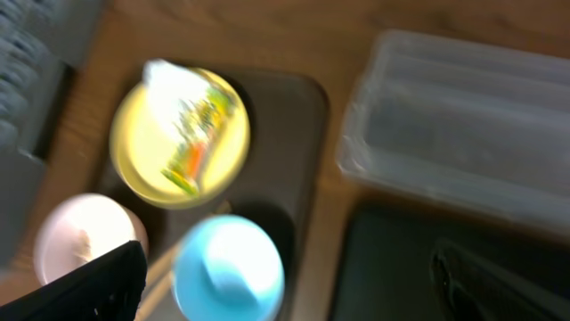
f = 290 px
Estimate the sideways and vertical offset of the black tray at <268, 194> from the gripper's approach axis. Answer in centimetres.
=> Left by 1.9 cm and down by 12.2 cm
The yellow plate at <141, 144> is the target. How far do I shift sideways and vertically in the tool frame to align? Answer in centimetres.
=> Left by 19.6 cm and down by 7.4 cm
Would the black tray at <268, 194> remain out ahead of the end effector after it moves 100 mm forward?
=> Yes
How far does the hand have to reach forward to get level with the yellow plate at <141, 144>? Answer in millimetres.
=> 296 mm
